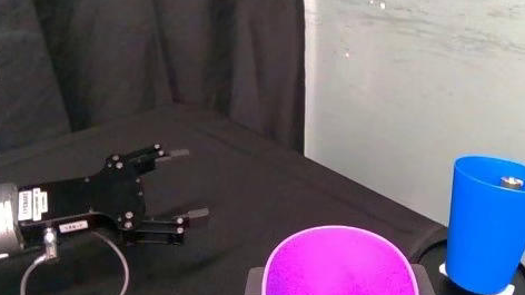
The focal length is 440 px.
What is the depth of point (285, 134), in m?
1.045
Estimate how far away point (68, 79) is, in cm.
75.4
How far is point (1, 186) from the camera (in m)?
0.357
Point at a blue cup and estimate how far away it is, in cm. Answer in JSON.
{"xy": [493, 224], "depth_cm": 27.4}
